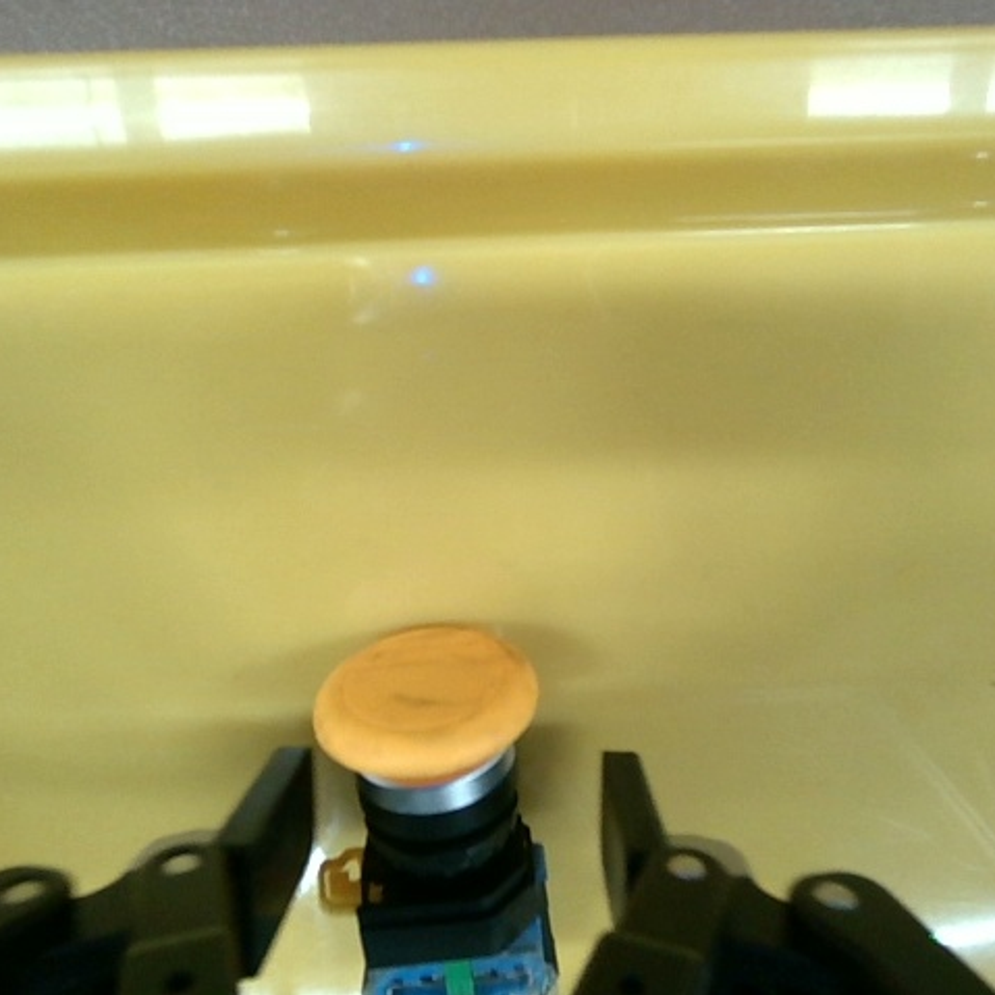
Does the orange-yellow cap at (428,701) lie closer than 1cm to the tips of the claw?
Nope
